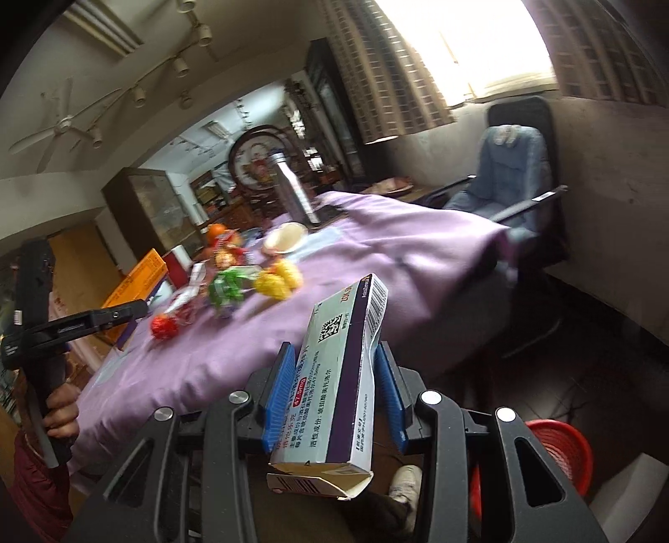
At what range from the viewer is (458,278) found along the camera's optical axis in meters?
0.20

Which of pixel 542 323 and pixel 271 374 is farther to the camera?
pixel 542 323

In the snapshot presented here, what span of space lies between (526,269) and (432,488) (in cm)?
82.6

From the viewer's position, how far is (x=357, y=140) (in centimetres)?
177.0

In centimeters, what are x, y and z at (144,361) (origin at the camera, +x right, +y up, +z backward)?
(-33.4, -13.4, -33.7)

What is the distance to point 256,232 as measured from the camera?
0.86m

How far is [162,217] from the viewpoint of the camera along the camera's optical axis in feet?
8.54

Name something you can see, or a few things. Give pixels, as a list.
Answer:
- red bin (560, 451)

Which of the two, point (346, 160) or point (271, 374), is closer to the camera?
point (271, 374)

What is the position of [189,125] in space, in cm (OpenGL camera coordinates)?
(-162.0, 173.3, -207.0)

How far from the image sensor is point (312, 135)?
2.75 metres

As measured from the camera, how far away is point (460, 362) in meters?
0.26

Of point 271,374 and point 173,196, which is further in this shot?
point 173,196

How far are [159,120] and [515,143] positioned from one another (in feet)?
9.98

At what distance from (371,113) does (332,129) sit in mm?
1197

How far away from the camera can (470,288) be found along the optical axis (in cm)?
22.1

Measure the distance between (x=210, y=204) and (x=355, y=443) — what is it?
5.52 m

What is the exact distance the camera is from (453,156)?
46.00 inches
